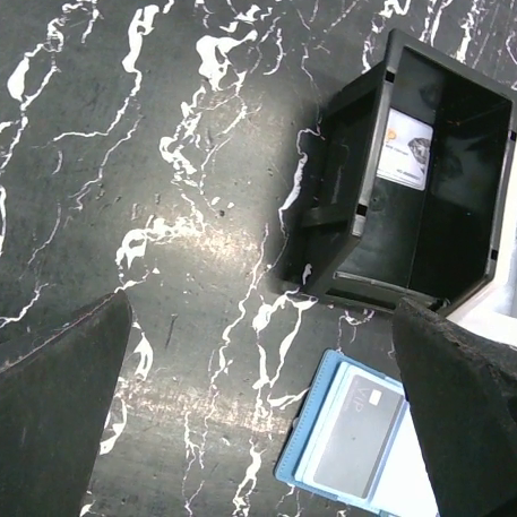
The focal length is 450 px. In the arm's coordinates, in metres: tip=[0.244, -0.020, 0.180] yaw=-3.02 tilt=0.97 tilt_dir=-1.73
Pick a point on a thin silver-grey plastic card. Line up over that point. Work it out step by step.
Thin silver-grey plastic card: pixel (354, 451)
Going straight down, the gripper lands at: (171, 286)
Offset right in the picture ~ 0.140 m
Offset up in the picture ~ -0.128 m
Picture right, in the arm's axes = (cos(yaw), sin(yaw)) = (cos(-3.02), sin(-3.02)) = (-0.993, -0.121)
Picture up, in the arm's axes = (-sin(yaw), cos(yaw)) = (0.121, -0.993)
Move = offset right * picture right + offset up * picture up = 0.140 * (-0.993, -0.121) + (-0.128) * (0.121, -0.993) = (-0.155, 0.110) m
New position = tip + move = (0.244, -0.020) + (-0.155, 0.110) = (0.089, 0.090) m
Length of the move = sqrt((-0.155)**2 + 0.110**2) = 0.190 m
Lined up before moving (within 0.02 m)? 0.190 >= 0.02, so no
